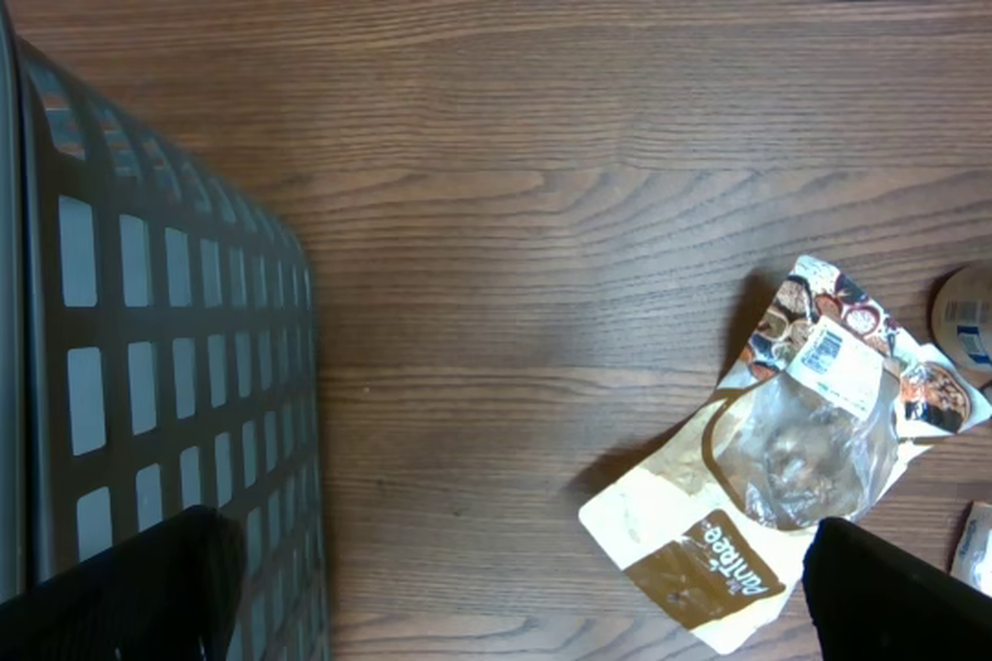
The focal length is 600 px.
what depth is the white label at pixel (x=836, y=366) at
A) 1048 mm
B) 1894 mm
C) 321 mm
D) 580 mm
C
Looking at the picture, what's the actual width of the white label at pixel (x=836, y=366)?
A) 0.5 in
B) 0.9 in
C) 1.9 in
C
